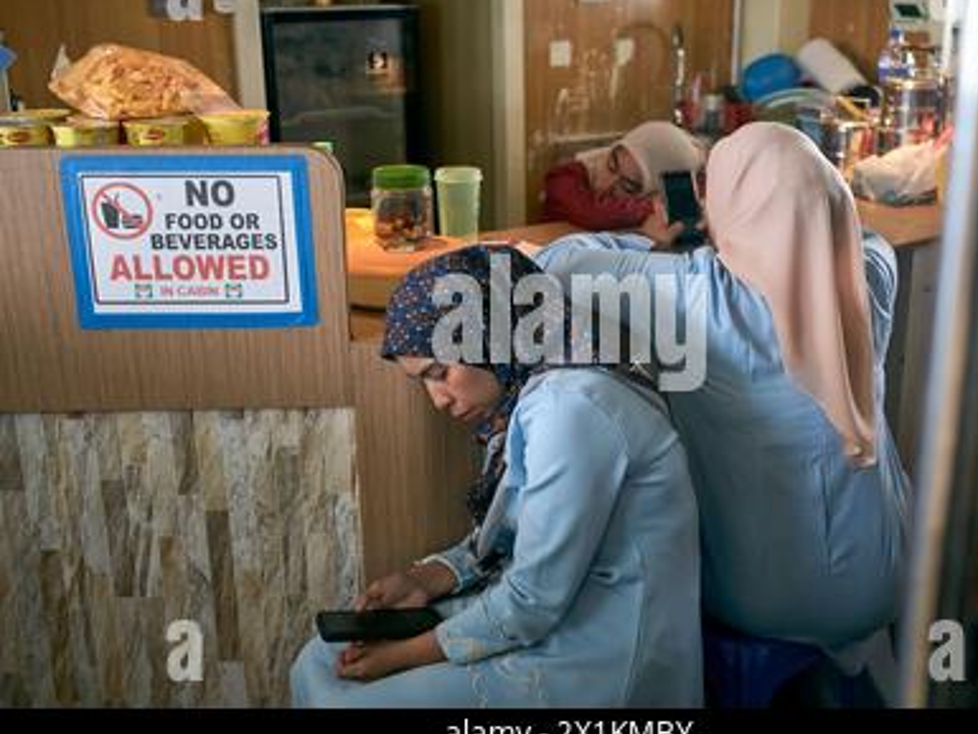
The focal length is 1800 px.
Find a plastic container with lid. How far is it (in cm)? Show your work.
Position in the image: (402, 206)
Endpoints: (402, 166), (402, 250)
Span in the image = 250 - 166 = 84 px
True span ≈ 13.5 cm
Depth = focal length * true span / span in the image = 1800 * 13.5 / 84 = 289.3 cm
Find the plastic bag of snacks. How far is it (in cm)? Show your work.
Position in the image: (135, 85)
Endpoints: (52, 80), (232, 100)
Span in the image = sqrt((232 - 52)^2 + (100 - 80)^2) = 181 px
True span ≈ 27.7 cm
Depth = focal length * true span / span in the image = 1800 * 27.7 / 181 = 275.5 cm
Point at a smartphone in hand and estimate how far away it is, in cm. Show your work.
Position in the image: (374, 623)
Endpoints: (318, 628), (440, 618)
Span in the image = sqrt((440 - 318)^2 + (628 - 618)^2) = 122 px
True span ≈ 17.3 cm
Depth = focal length * true span / span in the image = 1800 * 17.3 / 122 = 255.2 cm
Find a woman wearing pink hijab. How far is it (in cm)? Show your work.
Position in the image: (783, 394)
Endpoints: (737, 130), (849, 669)
Span in the image = sqrt((849 - 737)^2 + (669 - 130)^2) = 551 px
True span ≈ 81.2 cm
Depth = focal length * true span / span in the image = 1800 * 81.2 / 551 = 265.3 cm
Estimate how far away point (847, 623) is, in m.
2.683
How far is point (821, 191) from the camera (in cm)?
263.4
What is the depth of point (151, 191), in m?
2.520
